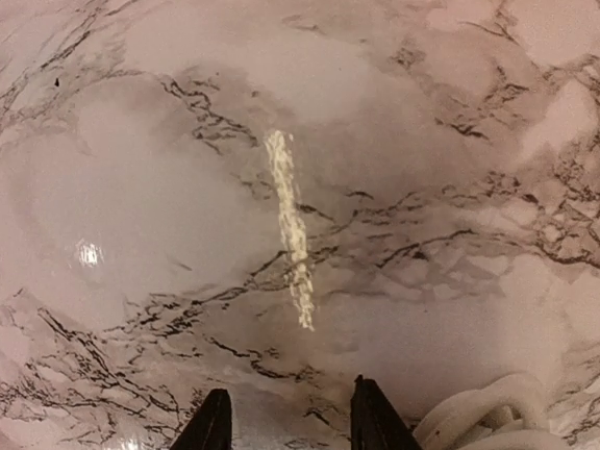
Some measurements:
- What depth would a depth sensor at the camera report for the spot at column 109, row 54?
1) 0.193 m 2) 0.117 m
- 2) 0.117 m
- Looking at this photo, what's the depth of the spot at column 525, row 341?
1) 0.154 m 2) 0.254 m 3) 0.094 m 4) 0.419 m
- 3) 0.094 m
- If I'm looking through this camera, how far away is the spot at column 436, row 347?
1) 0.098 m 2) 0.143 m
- 1) 0.098 m
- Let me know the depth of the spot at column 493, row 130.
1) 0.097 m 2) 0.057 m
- 1) 0.097 m
